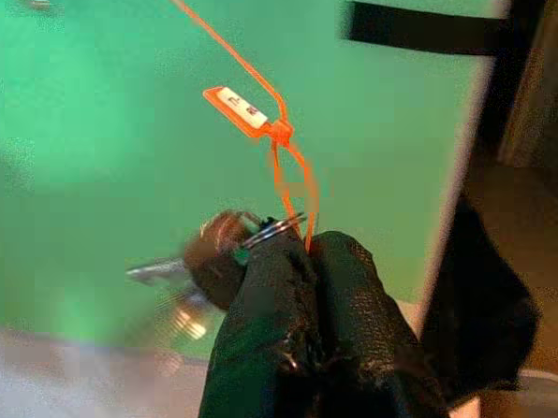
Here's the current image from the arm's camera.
Query: Estimate the camera's range to the surface at (64, 36). No need to be exact.
Result: Estimated at 211 mm.
Query: The surface at (80, 158) — depth? No need to be exact.
Result: I'd say 252 mm.
Query: Can you tell me whether the surface at (72, 309) or the surface at (30, 149) is closer to the camera?
Result: The surface at (30, 149), it seems.
